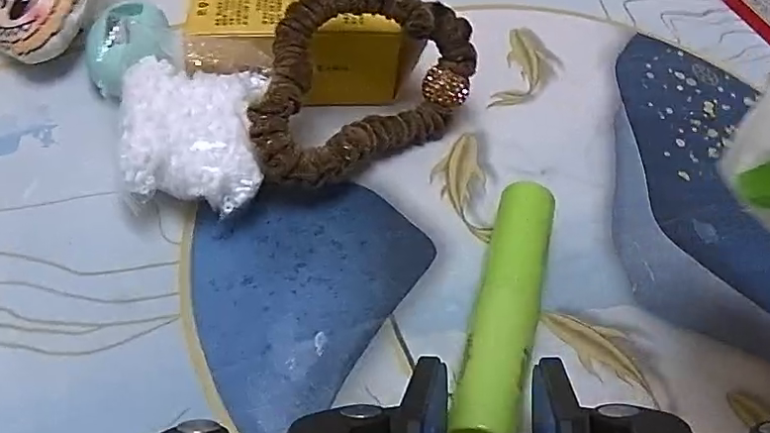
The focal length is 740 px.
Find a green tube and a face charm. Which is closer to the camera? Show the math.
Green tube: at (488, 398), depth ≈ 16.8 cm
Face charm: at (38, 10), depth ≈ 21.8 cm
Compare the depths: 16.8 < 21.8
Closer to the camera: green tube
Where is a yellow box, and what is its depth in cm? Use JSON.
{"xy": [361, 58], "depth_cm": 23.5}
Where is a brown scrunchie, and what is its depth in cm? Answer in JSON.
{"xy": [367, 140], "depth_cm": 22.3}
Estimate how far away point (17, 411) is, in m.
0.153
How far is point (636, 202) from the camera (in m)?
0.244
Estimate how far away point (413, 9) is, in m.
0.218
